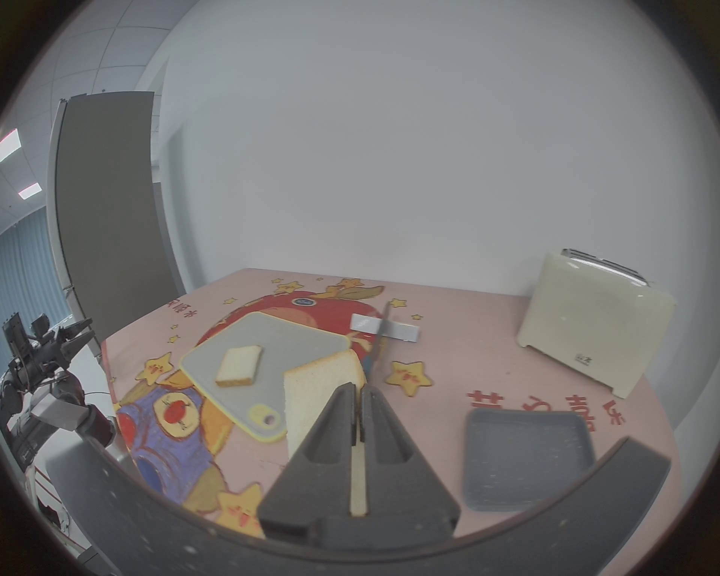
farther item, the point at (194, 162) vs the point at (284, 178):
The point at (194, 162)
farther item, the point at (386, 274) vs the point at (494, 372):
The point at (386, 274)
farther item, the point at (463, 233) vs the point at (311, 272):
The point at (311, 272)
